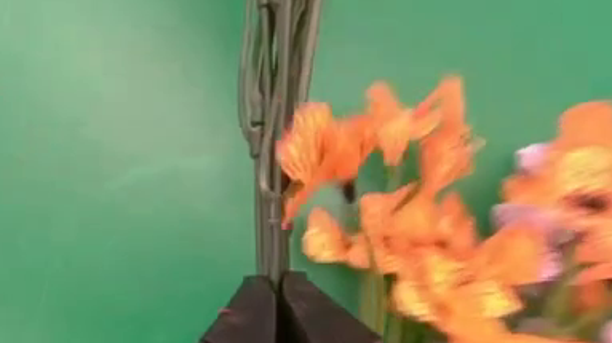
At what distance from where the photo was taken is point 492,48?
186 mm

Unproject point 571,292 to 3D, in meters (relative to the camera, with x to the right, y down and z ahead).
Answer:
(0.065, 0.031, 0.138)

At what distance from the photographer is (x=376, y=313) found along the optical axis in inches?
5.78

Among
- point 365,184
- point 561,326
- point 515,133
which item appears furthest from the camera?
point 515,133

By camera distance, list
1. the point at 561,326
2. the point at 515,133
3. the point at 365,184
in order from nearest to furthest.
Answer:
the point at 561,326
the point at 365,184
the point at 515,133

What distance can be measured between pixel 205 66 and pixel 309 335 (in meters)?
0.117

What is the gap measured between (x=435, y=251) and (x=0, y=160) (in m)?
0.134

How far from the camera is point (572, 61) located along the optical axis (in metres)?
0.190

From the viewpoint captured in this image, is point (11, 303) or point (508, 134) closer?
point (11, 303)

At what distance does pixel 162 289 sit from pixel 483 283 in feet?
0.298

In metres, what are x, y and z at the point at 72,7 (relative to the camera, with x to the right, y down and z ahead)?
(-0.078, -0.055, 0.167)

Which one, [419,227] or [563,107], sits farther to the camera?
[563,107]

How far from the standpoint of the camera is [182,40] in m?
0.171

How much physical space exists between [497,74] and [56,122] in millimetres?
145

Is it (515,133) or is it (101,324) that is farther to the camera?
(515,133)

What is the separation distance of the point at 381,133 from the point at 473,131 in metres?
0.046

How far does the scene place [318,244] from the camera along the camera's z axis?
14.8cm

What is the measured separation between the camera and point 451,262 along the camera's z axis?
13.7 centimetres

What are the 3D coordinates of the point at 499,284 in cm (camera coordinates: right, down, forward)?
(4.6, 2.8, 13.3)

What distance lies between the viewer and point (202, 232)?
161 millimetres

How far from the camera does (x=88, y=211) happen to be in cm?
15.6

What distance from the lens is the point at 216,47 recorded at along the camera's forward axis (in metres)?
0.172

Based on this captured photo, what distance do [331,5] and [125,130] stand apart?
8.0 centimetres
